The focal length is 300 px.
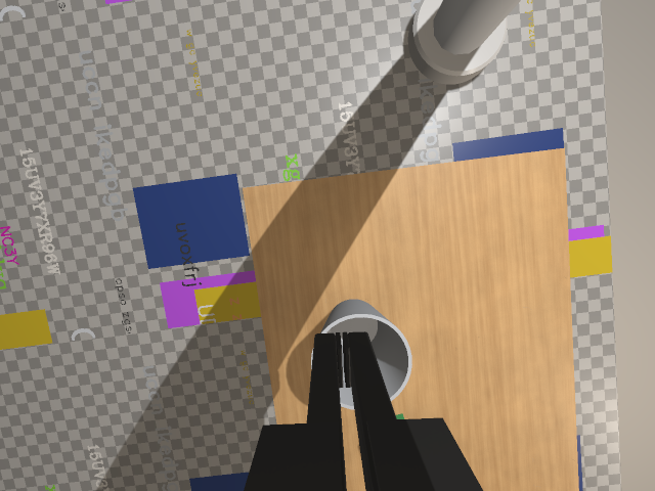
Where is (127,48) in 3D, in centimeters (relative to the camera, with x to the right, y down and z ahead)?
(-20.9, -20.6, 31.2)

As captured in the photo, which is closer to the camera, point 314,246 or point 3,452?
point 314,246

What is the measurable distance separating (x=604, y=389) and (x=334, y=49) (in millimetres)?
482

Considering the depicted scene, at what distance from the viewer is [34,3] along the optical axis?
309mm

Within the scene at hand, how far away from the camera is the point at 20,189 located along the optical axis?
1.077 feet

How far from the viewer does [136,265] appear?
13.18 inches

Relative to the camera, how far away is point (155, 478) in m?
0.36

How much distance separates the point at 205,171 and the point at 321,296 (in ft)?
0.61

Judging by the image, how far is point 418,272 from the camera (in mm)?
329

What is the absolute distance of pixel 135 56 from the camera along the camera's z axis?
0.31m

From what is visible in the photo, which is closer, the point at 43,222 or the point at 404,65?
the point at 404,65

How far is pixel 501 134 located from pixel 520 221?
3.72 inches

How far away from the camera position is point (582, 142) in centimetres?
31.5

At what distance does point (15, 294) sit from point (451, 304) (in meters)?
0.49

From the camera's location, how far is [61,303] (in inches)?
13.40

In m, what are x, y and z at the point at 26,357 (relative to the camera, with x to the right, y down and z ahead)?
(-0.351, 0.131, 0.348)

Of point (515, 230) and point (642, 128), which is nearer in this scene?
point (515, 230)
